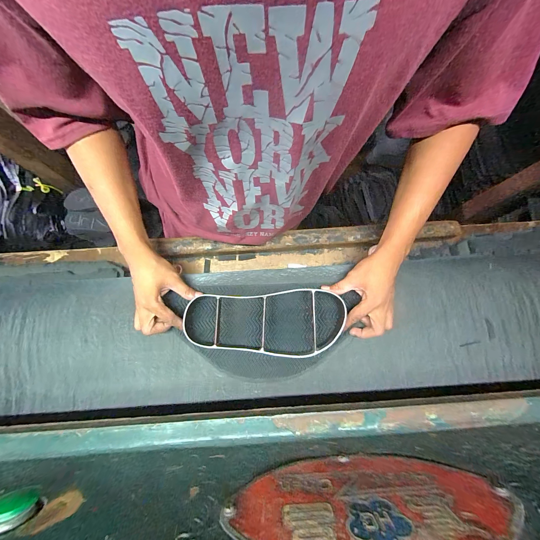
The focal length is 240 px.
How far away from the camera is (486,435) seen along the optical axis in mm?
274

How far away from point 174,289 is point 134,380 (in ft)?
0.581

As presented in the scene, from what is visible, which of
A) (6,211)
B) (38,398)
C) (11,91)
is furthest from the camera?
(6,211)

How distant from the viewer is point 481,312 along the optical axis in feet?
1.413

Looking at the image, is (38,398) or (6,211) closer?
(38,398)

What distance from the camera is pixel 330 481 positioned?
0.731 feet

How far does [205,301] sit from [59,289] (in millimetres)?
279

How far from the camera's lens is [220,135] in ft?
0.785

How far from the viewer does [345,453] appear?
263 millimetres

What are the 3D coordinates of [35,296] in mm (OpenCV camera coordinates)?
(-433, 49, 434)

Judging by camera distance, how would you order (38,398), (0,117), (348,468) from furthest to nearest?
1. (0,117)
2. (38,398)
3. (348,468)

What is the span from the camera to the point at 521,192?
103.4cm

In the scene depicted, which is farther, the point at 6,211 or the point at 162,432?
the point at 6,211

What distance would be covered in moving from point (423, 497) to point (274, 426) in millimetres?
165

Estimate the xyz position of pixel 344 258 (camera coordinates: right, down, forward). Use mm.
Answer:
(162, -25, 514)

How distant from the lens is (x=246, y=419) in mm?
313

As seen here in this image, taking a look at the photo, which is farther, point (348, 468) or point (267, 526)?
point (348, 468)

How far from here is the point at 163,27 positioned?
15.3 cm

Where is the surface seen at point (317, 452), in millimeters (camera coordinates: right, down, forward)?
(55, 209, 270)

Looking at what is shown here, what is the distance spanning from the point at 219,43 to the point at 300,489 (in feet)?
1.211

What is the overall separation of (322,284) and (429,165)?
24.8 centimetres

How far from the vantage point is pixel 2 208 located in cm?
127.6

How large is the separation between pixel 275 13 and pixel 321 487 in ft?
1.221
